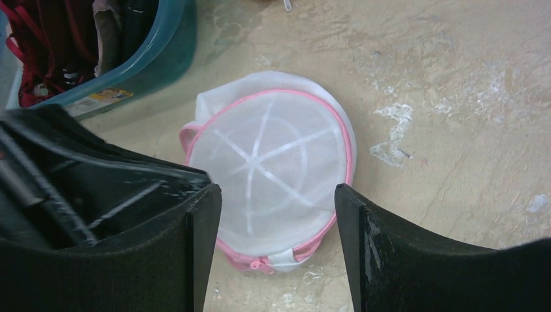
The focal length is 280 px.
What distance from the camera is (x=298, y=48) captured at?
310 millimetres

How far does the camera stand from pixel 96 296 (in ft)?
0.178

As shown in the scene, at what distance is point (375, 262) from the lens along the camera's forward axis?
0.088 m

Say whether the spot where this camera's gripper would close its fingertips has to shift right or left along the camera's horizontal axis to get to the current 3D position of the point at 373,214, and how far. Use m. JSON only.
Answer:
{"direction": "right", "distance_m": 0.034}

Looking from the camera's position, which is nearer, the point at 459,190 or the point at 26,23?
the point at 459,190

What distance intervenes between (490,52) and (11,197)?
35.4 centimetres

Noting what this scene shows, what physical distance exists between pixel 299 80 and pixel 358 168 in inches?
3.87

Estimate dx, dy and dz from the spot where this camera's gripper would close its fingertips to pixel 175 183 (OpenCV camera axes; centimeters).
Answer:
(-7.0, 0.0, 4.2)

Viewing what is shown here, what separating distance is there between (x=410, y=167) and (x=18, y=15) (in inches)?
17.95

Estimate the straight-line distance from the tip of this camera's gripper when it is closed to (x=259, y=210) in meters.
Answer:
0.096

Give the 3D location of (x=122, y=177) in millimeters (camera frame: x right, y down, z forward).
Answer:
(-100, 10, 177)

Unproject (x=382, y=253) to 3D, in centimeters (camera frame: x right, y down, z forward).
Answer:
(3.0, 2.7, 8.2)

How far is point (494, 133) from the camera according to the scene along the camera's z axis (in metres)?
0.227

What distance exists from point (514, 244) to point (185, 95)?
367 millimetres

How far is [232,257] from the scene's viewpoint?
9.97 inches

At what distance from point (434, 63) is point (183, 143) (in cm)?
26.3

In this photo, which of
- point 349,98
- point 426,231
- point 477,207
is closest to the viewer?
point 426,231

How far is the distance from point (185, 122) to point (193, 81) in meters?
0.054

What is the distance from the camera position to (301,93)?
10.03 inches

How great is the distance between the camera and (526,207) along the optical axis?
21.2cm

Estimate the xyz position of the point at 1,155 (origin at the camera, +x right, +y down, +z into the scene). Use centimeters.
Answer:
(-14.6, -0.3, 14.6)

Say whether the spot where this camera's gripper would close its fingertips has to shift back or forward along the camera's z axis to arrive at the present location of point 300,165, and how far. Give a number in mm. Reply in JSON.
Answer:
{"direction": "forward", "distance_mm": 84}

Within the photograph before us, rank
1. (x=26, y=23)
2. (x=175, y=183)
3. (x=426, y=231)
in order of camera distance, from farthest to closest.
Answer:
1. (x=26, y=23)
2. (x=175, y=183)
3. (x=426, y=231)

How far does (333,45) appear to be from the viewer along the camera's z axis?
29.5cm

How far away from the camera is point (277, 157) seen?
0.783 ft

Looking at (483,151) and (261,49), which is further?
(261,49)

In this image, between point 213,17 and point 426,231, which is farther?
point 213,17
